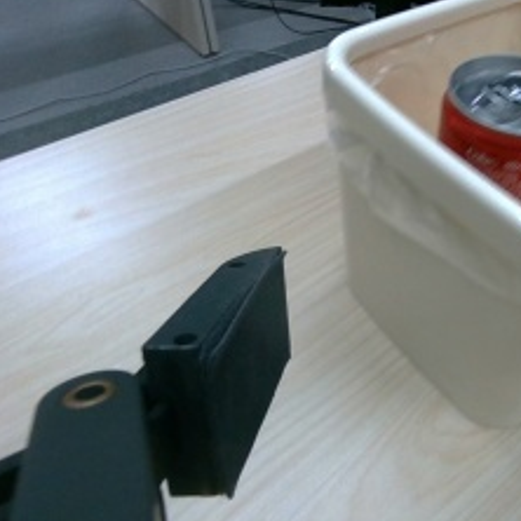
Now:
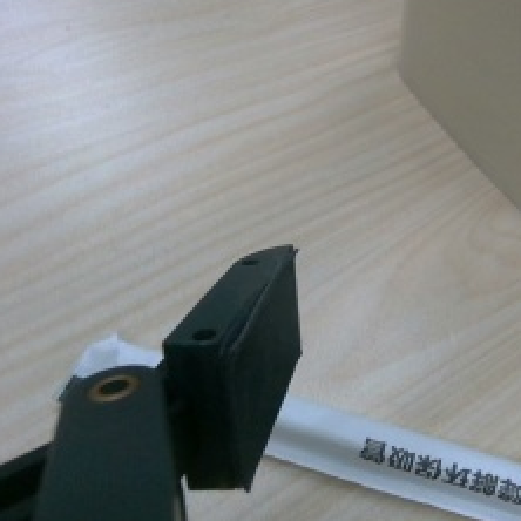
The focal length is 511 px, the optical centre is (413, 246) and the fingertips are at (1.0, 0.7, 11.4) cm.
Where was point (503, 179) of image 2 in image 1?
[439, 384]
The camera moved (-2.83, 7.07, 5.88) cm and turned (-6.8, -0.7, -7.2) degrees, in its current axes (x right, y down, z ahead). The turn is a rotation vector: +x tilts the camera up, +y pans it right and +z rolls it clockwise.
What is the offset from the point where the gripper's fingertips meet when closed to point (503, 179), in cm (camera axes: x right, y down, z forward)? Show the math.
In image 1: (439, 384)
Lens distortion: small
Without the rotation = (439, 384) rotated by (6.8, 0.7, 7.2) degrees = (431, 323)
Disparity in y = 323 - 179 = 144 px
Pixels from centre = 323 - 246 = 77 px
Depth = (focal length * move down - pixels from centre * move ahead) / disparity = (511 * 7.07 - 77 * 5.88) / 144 = (3612.77 - 452.76) / 144 = 3160.01 / 144 = 21.9 cm
Right of the camera = (x - centre x) * depth / focal length = (503 - 413) * 21.9 / 511 = 3.9 cm
Down from the camera = (y - centre y) * depth / focal length = (179 - 246) * 21.9 / 511 = -2.9 cm
From the fingertips = (right, down, depth) - fingertips = (3.9, -2.9, 21.9) - (1.0, 0.7, 11.4) = (2.9, -3.6, 10.5) cm
Between the fingers? no
